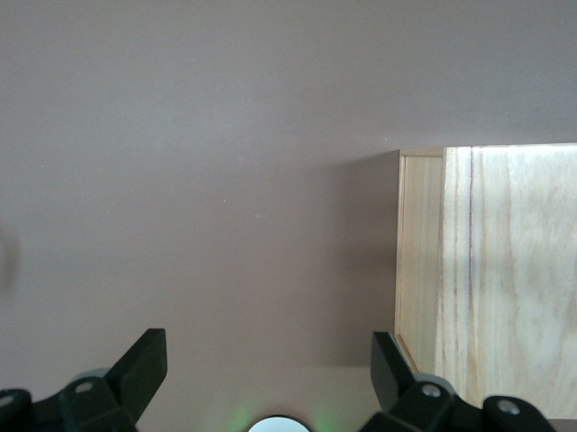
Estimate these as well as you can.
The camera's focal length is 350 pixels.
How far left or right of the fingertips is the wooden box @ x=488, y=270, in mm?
Right 241mm.

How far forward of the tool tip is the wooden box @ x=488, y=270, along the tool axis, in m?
0.244m.

